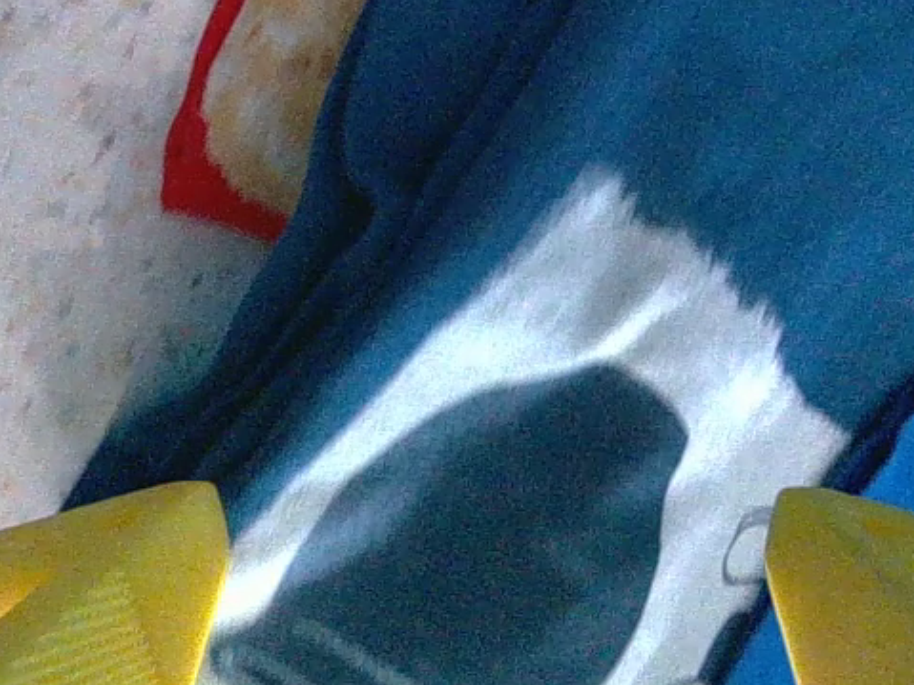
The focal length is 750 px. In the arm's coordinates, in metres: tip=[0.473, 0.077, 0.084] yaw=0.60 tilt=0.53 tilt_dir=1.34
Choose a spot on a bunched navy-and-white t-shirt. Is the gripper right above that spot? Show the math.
Bunched navy-and-white t-shirt: at (504, 537)
Spot straight below the gripper: (447, 470)
Offset right in the image ≈ 0.009 m
Offset up in the image ≈ -0.012 m
Image right, in the arm's axes = (cos(yaw), sin(yaw)) = (cos(0.60), sin(0.60)) = (0.825, 0.565)
Image up, in the arm's axes = (-sin(yaw), cos(yaw)) = (-0.565, 0.825)
Move = offset right × image right + offset up × image up = 0.009 × (0.825, 0.565) + (-0.012) × (-0.565, 0.825) = (0.014, -0.005) m
Target = tip + move = (0.473, 0.077) + (0.014, -0.005) = (0.487, 0.072) m
Distance to move = √(0.014² + (-0.005)²) = 0.015 m
Lined up (within 0.02 m)? 0.015 < 0.02, so yes
